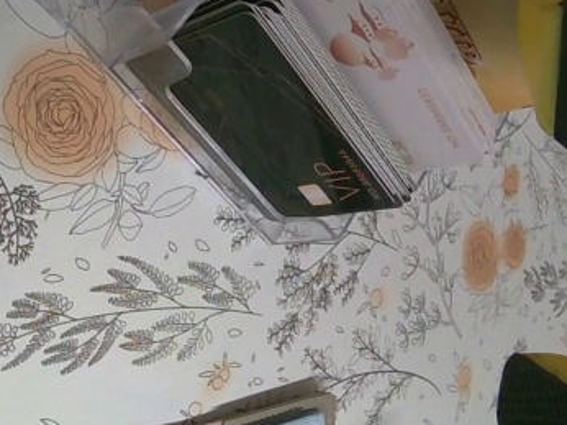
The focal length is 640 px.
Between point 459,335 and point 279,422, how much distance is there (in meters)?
0.145

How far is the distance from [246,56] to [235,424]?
13.6 centimetres

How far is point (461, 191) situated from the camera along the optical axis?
0.357 meters

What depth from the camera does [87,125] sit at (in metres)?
0.194

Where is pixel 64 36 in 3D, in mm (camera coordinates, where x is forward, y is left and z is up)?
(187, 67, 54)

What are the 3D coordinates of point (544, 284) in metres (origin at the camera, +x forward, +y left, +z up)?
(0.435, -0.166, -0.045)

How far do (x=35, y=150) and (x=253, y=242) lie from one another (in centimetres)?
9.5

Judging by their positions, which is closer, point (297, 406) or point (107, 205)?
point (107, 205)

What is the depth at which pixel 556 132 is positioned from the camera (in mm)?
167

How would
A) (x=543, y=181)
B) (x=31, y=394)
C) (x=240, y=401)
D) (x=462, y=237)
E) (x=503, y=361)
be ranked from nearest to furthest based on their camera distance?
(x=31, y=394) < (x=240, y=401) < (x=462, y=237) < (x=503, y=361) < (x=543, y=181)

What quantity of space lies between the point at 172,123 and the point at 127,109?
1.9 cm

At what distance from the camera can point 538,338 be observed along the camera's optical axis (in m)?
0.430

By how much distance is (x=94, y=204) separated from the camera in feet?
0.649

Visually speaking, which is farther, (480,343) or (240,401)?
(480,343)

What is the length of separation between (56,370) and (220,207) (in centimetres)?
8.0

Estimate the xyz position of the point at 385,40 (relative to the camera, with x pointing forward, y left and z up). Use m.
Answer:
(0.185, -0.029, 0.050)

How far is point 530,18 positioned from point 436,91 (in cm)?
3.9

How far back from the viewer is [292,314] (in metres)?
0.266

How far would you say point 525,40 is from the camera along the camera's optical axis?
16.9 cm

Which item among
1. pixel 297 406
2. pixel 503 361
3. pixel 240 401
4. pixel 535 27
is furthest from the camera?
pixel 503 361

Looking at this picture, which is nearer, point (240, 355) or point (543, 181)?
point (240, 355)

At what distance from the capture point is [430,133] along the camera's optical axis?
0.209 m

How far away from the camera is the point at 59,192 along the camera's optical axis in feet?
0.620
